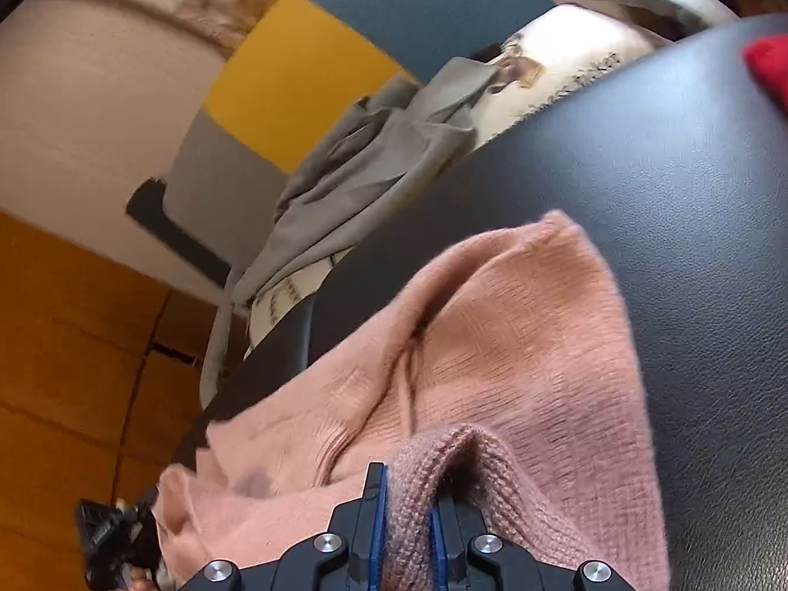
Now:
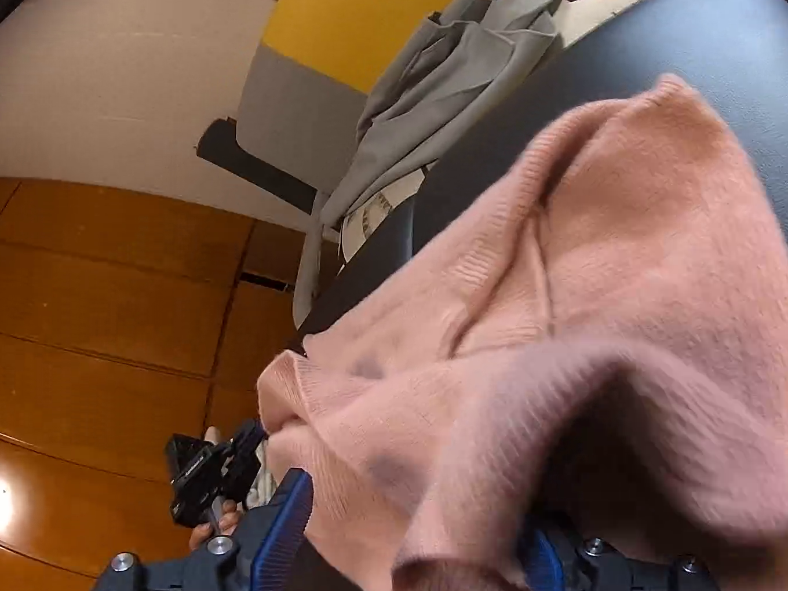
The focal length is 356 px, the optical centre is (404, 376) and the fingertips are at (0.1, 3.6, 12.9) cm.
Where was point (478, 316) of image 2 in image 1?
[353, 439]
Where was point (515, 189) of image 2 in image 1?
[392, 325]
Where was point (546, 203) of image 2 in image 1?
[420, 338]
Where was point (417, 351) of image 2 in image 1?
[301, 464]
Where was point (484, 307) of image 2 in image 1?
[358, 432]
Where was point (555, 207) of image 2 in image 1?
[429, 342]
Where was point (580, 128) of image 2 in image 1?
[457, 269]
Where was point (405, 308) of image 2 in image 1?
[294, 421]
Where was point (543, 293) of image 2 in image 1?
[407, 425]
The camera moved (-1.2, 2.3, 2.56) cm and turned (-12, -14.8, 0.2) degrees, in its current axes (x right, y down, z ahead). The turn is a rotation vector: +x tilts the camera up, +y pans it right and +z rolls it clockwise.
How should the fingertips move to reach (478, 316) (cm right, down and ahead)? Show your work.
In image 1: (353, 439)
Lens distortion: small
Corrected for the turn = (353, 439) rotated by (12, 14.8, -0.2) degrees = (446, 363)
Parallax in y = 363 - 316 = 47 px
Pixels from centre = 363 - 376 = -13 px
Depth = (focal length × move down - pixels from centre × move ahead) / parallax = (356 × 2.3 - (-13) × 2.56) / 47 = (818.8 - (-33.28)) / 47 = 852.08 / 47 = 18.1 cm
Right of the camera = (x - centre x) × depth / focal length = (478 - 404) × 18.1 / 356 = 3.8 cm
Down from the camera = (y - centre y) × depth / focal length = (316 - 376) × 18.1 / 356 = -3.1 cm
Offset = (right, down, depth) - fingertips = (3.8, -3.1, 18.1) - (0.1, 3.6, 12.9) = (3.7, -6.7, 5.2) cm
Between the fingers? no
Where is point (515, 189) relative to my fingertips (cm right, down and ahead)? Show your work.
In image 1: (392, 325)
Lens distortion: too large to triangulate
Estimated depth ≈ 14.3 cm
Right of the camera ≈ 5.2 cm
Down from the camera ≈ -8.6 cm
Offset = (right, down, depth) - fingertips = (5.2, -8.6, 14.3) - (0.1, 3.6, 12.9) = (5.1, -12.2, 1.4) cm
Between the fingers? no
